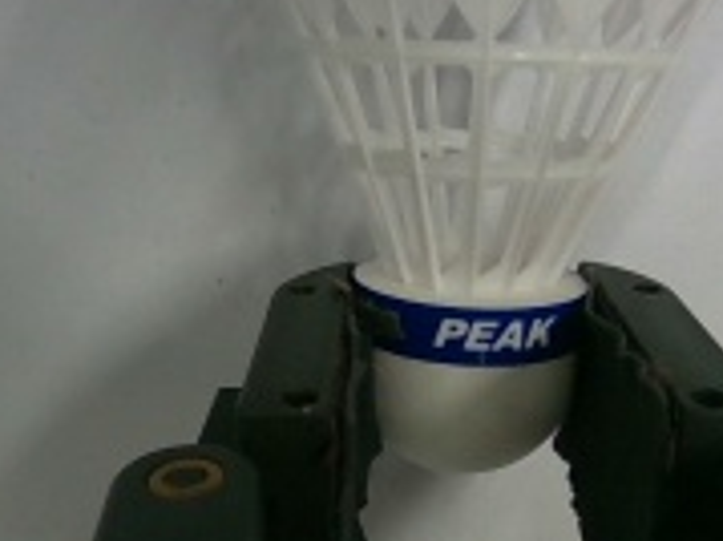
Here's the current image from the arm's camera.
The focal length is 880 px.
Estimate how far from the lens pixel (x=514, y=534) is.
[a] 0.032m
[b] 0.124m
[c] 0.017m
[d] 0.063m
b
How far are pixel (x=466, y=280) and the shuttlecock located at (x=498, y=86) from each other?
0.017m.
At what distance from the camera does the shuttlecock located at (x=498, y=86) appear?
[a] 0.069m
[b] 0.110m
a
